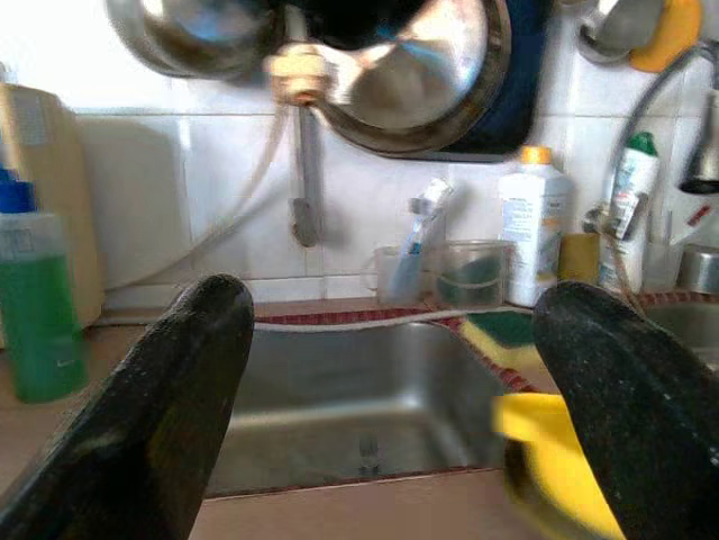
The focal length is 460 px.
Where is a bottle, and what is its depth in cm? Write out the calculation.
Pixel: (533, 194)
Endpoints: (502, 226), (563, 226)
Size in pixels = 563 − 502 = 61 px
Actual size ≈ 8.4 cm
Distance from the camera = focal length × actual size ÷ size in pixels = 460 × 8.4 ÷ 61 = 63.3 cm
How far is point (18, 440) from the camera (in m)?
0.361
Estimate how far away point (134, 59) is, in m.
0.588
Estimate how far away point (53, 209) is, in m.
0.478
